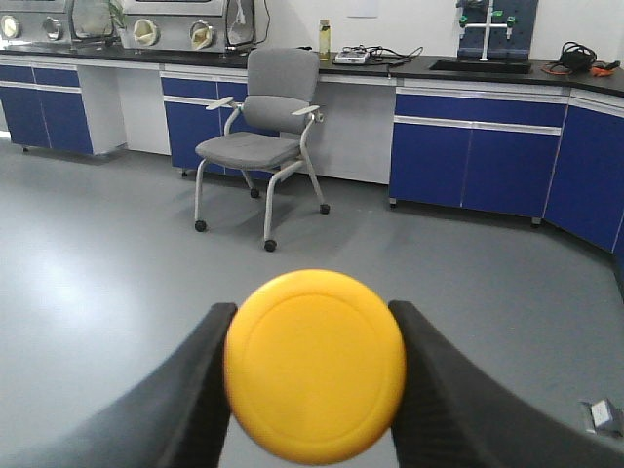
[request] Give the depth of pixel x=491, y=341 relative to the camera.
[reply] 174.3 cm
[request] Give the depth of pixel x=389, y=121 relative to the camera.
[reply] 291.6 cm
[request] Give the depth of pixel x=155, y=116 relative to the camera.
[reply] 354.5 cm
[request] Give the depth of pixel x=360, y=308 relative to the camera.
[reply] 10.0 cm
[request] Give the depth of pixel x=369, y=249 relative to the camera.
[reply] 237.2 cm
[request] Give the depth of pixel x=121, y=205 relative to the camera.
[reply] 288.2 cm
